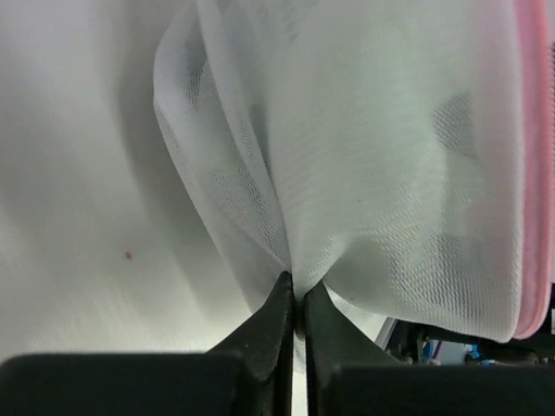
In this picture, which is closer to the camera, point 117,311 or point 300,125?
point 300,125

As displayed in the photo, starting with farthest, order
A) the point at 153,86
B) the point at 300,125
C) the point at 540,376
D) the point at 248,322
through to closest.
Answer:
the point at 153,86, the point at 300,125, the point at 248,322, the point at 540,376

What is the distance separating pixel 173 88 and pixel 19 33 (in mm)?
49

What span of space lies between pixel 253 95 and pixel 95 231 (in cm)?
7.4

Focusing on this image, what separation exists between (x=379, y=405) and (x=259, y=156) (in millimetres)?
116

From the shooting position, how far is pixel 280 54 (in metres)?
0.13

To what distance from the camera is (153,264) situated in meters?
0.18

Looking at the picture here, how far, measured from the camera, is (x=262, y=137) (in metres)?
0.14

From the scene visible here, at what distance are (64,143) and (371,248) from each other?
0.11 metres

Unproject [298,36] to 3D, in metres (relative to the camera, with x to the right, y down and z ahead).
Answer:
(0.006, -0.051, 0.128)

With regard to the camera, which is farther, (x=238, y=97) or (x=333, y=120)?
(x=238, y=97)

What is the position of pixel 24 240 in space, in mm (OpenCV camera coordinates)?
(-78, 10, 134)

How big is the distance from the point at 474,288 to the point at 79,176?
0.13 meters

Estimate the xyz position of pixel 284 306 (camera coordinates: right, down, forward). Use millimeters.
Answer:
(2, 26, 113)

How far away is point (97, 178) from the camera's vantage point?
6.13 inches

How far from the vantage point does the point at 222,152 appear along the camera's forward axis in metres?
0.15

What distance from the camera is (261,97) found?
0.14 meters

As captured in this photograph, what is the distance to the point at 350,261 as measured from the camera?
0.403 ft

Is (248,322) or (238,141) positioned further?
(238,141)

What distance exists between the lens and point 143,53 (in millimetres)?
174

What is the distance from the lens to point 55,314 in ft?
0.47

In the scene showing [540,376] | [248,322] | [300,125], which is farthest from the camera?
[300,125]

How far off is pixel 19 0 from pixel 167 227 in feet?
0.30
